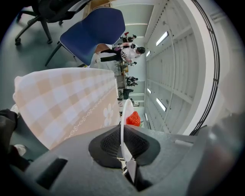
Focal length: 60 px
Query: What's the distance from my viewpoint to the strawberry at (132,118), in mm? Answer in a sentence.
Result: Measured from the camera, the strawberry at (132,118) is 124 mm away.
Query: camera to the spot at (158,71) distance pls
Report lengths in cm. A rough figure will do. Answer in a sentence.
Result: Looking through the camera, the spot at (158,71) is about 306 cm away.
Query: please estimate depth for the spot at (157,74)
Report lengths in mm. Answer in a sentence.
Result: From the lens, the spot at (157,74) is about 3340 mm away.
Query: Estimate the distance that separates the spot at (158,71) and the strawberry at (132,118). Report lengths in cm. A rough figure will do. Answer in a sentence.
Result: The spot at (158,71) and the strawberry at (132,118) sit about 405 cm from each other.
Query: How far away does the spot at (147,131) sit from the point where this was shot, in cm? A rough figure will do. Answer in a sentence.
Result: From the viewpoint of this photo, the spot at (147,131) is 7 cm away.
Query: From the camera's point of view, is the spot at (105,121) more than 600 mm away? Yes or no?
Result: No.
